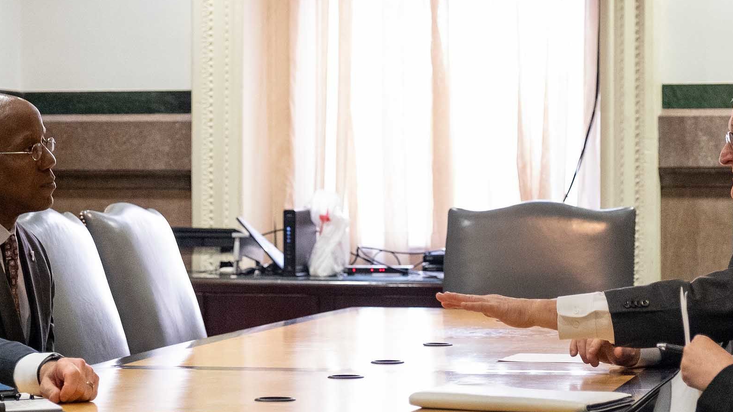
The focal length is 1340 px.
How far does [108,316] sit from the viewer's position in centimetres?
343

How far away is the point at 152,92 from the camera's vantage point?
5887 mm

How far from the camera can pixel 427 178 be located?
5769 mm

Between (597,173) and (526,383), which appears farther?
(597,173)

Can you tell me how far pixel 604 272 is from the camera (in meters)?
4.27

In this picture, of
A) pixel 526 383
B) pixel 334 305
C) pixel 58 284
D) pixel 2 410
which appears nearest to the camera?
pixel 2 410

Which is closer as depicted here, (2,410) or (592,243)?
(2,410)

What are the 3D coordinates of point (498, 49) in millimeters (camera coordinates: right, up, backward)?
(555, 662, -5675)

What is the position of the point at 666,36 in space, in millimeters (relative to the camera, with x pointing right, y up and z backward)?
(1214, 687, -5468)

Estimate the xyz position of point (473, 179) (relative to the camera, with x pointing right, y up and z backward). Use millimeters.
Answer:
(458, 111, -5742)

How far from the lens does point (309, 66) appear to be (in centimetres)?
592

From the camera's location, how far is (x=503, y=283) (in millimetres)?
4334

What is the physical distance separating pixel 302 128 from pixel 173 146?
574mm

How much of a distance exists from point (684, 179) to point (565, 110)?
57 centimetres

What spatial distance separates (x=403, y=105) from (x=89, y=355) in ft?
8.88

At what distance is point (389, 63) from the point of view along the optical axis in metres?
5.77

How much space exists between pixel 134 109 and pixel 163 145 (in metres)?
0.22

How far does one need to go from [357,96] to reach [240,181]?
63cm

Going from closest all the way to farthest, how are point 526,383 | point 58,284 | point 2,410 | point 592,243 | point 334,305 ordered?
1. point 2,410
2. point 526,383
3. point 58,284
4. point 592,243
5. point 334,305

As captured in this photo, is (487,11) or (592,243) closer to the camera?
(592,243)

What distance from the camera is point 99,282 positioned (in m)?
3.44

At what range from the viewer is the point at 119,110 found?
591 cm

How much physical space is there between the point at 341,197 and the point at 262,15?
2.91 feet
